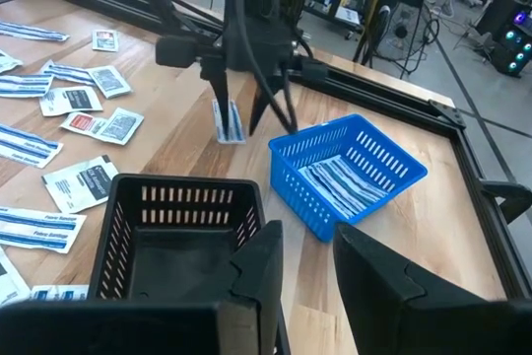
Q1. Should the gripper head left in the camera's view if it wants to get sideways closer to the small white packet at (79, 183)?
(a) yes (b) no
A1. a

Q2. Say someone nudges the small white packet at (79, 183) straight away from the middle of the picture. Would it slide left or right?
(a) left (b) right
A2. a

